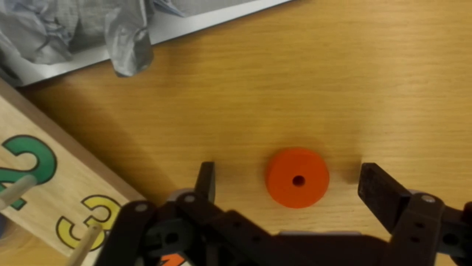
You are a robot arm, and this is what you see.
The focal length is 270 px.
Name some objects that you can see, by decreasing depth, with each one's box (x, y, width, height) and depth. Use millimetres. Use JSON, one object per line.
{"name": "orange wooden disc", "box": [266, 148, 63, 60], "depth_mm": 162}
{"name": "wooden number peg board", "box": [0, 80, 143, 186], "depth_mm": 142}
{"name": "silver duct tape", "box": [69, 0, 54, 53], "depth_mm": 125}
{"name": "silver duct tape", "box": [0, 0, 72, 64], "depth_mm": 122}
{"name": "silver duct tape", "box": [105, 0, 48, 76], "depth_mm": 114}

